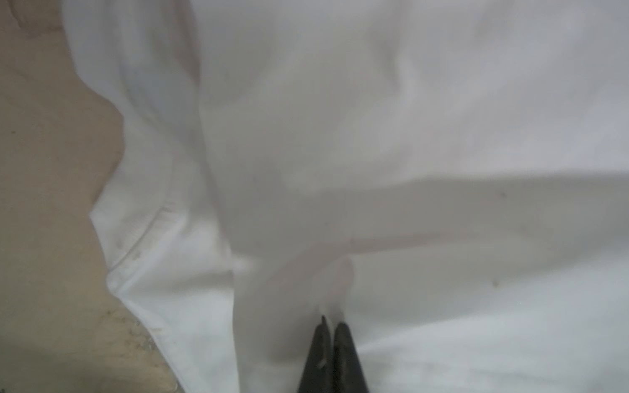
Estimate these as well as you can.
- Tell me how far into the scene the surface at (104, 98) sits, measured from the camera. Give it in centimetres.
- Maybe 12.8 cm.
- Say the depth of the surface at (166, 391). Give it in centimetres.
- Close to 18.7 cm.
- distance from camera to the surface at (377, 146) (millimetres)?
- That's 106 mm.
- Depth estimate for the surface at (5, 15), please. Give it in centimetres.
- Close to 12.3 cm.
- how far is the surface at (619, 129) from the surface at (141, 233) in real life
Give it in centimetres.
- Close to 19.4 cm.
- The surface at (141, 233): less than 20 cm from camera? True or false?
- True
